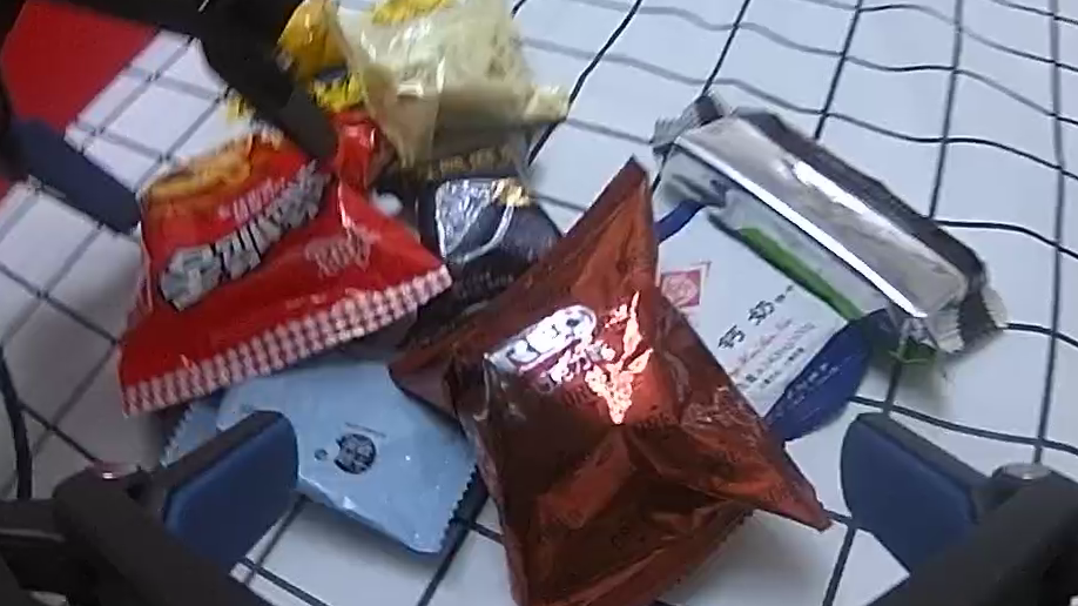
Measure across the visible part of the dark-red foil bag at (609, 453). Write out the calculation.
Physical size ~ 8.4 cm
Edge pixels: (519, 279), (677, 583)
Size in pixels = sqrt((677 - 519)**2 + (583 - 279)**2) = 343 px
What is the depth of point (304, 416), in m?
0.220
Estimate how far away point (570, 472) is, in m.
0.185
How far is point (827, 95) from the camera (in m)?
0.323
